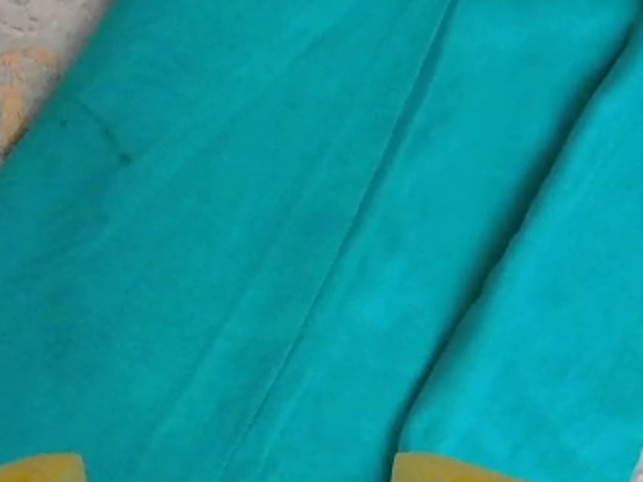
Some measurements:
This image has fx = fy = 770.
Input: Which would the camera see as farther away: pixel 618,151 or pixel 438,46?
Output: pixel 618,151
Input: I need to know which is nearer the camera, pixel 218,183 or pixel 632,390.
Output: pixel 218,183
Input: Estimate the extra distance from the camera to pixel 349,465 compared with pixel 226,110. In centimetres, please. No need to be exact. Leave out the unit.
Output: 4
Input: Check: pixel 442,85 nearer than 10cm to camera? (Y/N)
Output: N
Input: Estimate the distance that separates pixel 438,46 and pixel 218,183. In centimetres, please. No need to be exact. Leave out the unit.
Output: 7
Input: Distance between pixel 349,465 and pixel 226,110 please
In centimetres, please. No need to be exact. Leave out the unit.
Output: 9
